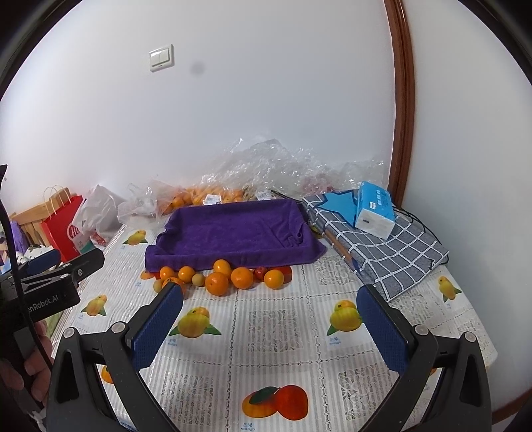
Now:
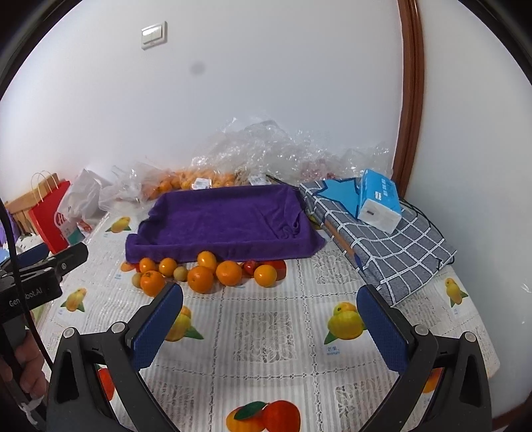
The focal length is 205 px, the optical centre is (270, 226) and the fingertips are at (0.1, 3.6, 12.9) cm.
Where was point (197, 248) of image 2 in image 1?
[212, 257]
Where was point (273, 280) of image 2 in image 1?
[281, 283]
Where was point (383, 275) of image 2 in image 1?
[377, 275]
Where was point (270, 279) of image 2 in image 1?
[278, 282]
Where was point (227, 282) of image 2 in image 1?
[240, 286]
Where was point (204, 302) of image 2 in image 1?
[221, 303]
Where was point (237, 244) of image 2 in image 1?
[248, 253]
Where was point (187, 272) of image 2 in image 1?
[204, 278]
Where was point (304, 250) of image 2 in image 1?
[307, 256]
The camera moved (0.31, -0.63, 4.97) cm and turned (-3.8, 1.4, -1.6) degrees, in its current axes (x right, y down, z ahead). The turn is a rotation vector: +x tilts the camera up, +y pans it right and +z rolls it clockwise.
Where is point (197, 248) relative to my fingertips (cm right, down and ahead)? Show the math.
Match in image 1: (212, 257)
Lens distortion: small
With the camera's turn undone = (212, 257) rotated by (3.8, -1.4, 1.6) degrees = (206, 242)
Disparity in x = 206 - 197 = 9 px, too small to triangulate
Estimated depth ≈ 33.1 cm
Right of the camera ≈ -12.4 cm
Down from the camera ≈ 3.8 cm
From the fingertips = (right, down, depth) - fingertips = (-12.4, 3.8, 33.1) - (0.1, 3.6, 12.9) = (-12.5, 0.2, 20.2) cm
Is that point where the fingertips would close? no
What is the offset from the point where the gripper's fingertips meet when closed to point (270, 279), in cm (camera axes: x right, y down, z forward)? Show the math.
Match in image 1: (278, 282)
Lens distortion: small
With the camera's turn undone = (278, 282) rotated by (3.8, -1.4, 1.6) degrees = (272, 268)
Disparity in y = 268 - 279 = -11 px
Pixels from centre = 268 - 226 = 42 px
Depth = (focal length · move down - pixels from centre · move ahead) / disparity = (205 · (-0.63) - 42 · 4.97) / (-11) = (-129.15 - 208.74) / (-11) = -337.89 / (-11) = 30.7 cm
Right of the camera ≈ 0.0 cm
Down from the camera ≈ 8.1 cm
From the fingertips = (right, down, depth) - fingertips = (0.0, 8.1, 30.7) - (0.1, 3.6, 12.9) = (-0.1, 4.5, 17.8) cm
Is that point where the fingertips would close? no
